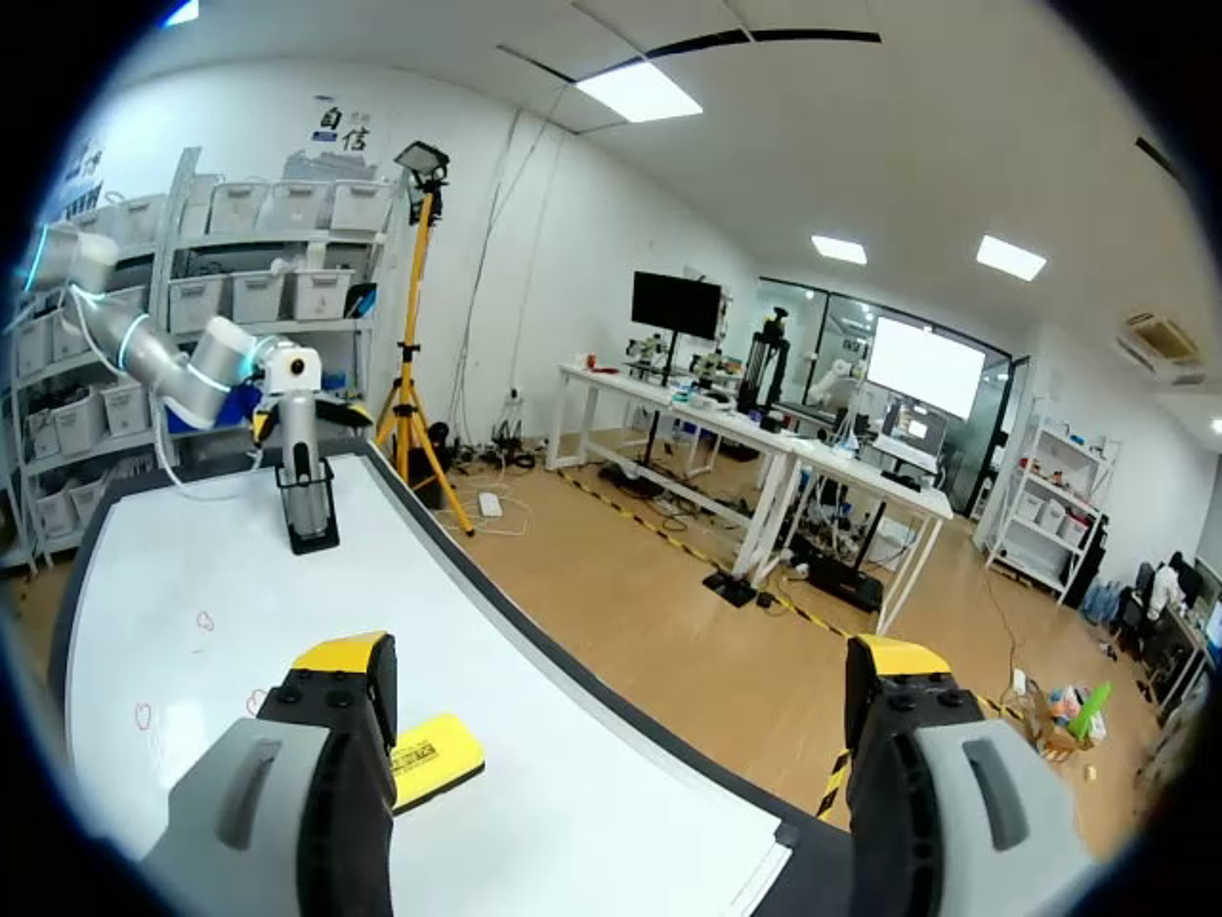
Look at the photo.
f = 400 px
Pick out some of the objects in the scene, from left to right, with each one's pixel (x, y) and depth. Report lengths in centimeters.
- white storage bin: [319, 295]; 131.1 cm
- white storage bin: [358, 205]; 117.6 cm
- yellow tripod: [401, 413]; 164.2 cm
- black monitor: [669, 302]; 241.4 cm
- ceiling light panel: [846, 251]; 353.7 cm
- white table: [932, 507]; 129.2 cm
- white projection screen: [944, 373]; 145.7 cm

